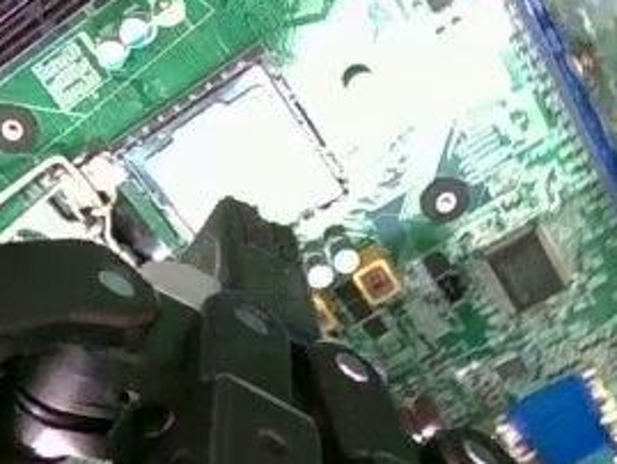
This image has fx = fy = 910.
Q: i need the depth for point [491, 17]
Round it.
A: Roughly 21 cm
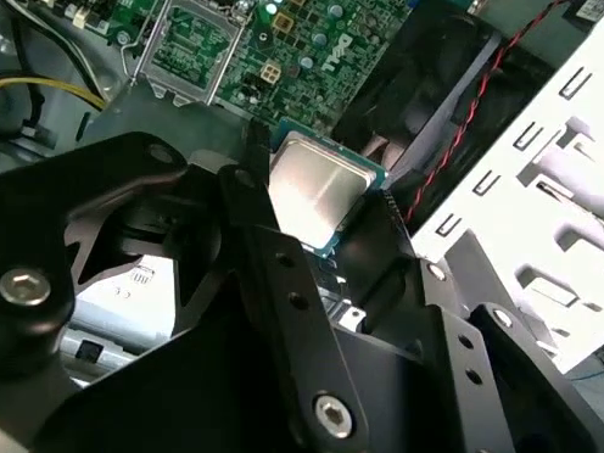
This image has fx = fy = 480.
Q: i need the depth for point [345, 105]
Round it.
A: Roughly 33 cm
